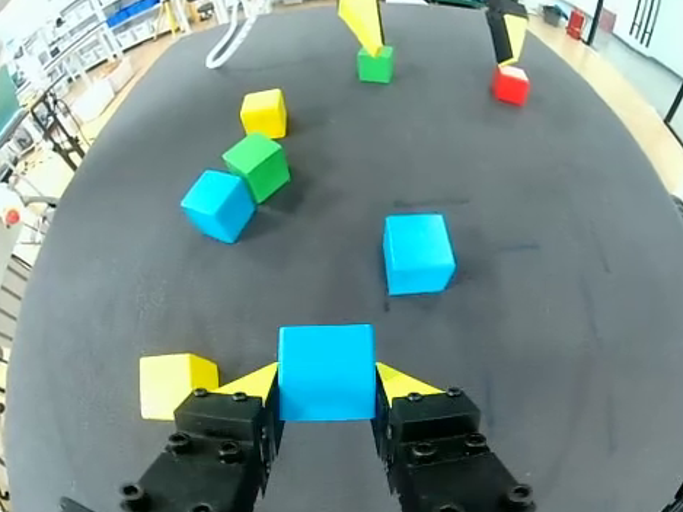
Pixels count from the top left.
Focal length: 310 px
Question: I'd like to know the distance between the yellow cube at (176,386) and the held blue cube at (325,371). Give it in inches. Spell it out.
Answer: three inches

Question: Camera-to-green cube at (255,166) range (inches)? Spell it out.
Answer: seven inches

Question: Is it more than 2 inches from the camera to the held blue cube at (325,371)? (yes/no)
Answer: yes

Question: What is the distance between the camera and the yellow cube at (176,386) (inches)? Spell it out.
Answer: four inches

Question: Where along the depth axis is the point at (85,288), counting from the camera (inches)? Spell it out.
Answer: seven inches

